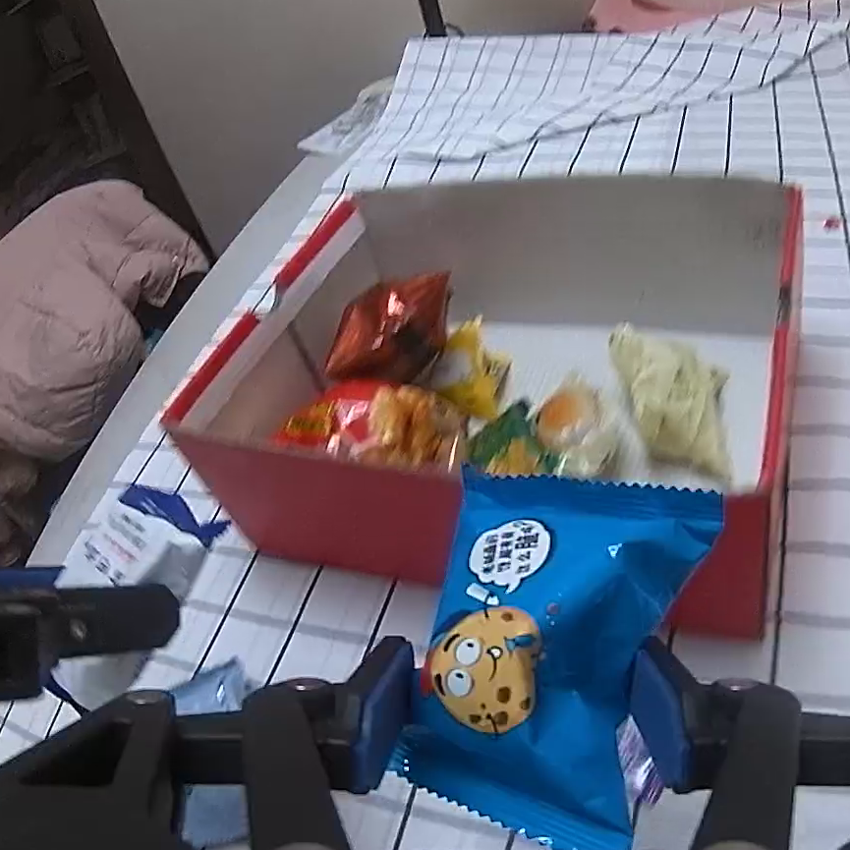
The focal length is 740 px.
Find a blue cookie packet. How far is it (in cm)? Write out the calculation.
Position in the image: (563, 573)
Endpoints: (512, 828), (597, 481)
Size in pixels = √((597 − 512)² + (828 − 481)²) = 357 px
Physical size ≈ 7.0 cm
Depth = focal length × physical size ÷ size in pixels = 740 × 7.0 ÷ 357 = 14.5 cm
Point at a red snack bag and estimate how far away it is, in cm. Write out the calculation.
Position in the image: (393, 328)
Endpoints: (339, 324), (446, 329)
Size in pixels = √((446 − 339)² + (329 − 324)²) = 107 px
Physical size ≈ 6.0 cm
Depth = focal length × physical size ÷ size in pixels = 740 × 6.0 ÷ 107 = 41.5 cm
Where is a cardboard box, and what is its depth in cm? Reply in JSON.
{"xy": [699, 262], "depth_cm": 39.9}
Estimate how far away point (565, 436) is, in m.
0.363
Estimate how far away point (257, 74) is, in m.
1.025
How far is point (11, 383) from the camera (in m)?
0.857
